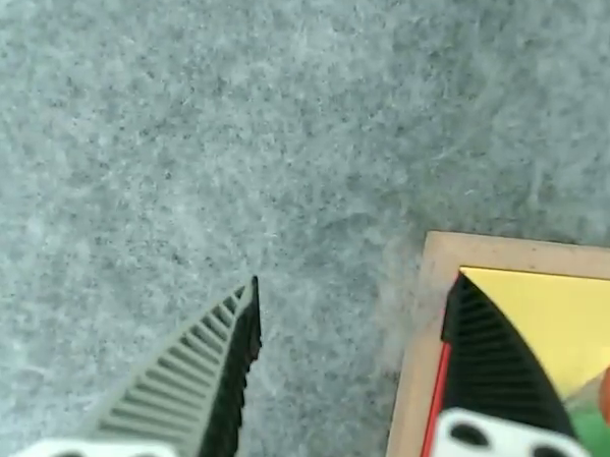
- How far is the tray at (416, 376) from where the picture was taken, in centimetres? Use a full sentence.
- The range from the camera to the tray at (416, 376) is 16.3 centimetres.
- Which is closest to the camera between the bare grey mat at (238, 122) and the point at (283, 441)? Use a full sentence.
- Comparing the bare grey mat at (238, 122) with the point at (283, 441), the nearer to the camera is the bare grey mat at (238, 122).
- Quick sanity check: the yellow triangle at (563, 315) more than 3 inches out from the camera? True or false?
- true
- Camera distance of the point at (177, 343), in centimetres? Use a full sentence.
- The point at (177, 343) sits 10.0 centimetres from the camera.
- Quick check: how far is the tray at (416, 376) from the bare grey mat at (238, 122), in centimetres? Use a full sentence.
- The straight-line distance between the tray at (416, 376) and the bare grey mat at (238, 122) is 10.6 centimetres.
